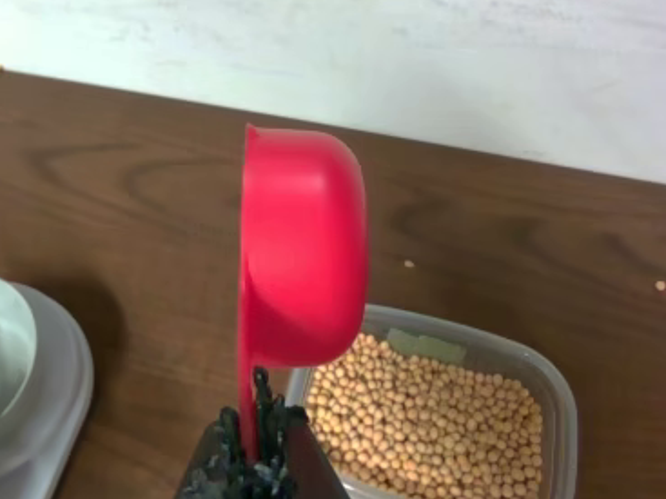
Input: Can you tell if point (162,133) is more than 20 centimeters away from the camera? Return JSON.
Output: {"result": true}
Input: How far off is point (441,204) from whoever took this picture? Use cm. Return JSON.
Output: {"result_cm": 52.3}
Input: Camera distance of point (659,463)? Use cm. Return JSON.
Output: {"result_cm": 42.4}
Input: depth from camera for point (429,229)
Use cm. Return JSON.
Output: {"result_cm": 50.7}
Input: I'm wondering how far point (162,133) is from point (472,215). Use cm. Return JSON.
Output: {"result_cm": 28.7}
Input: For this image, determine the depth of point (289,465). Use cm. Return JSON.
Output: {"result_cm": 7.6}
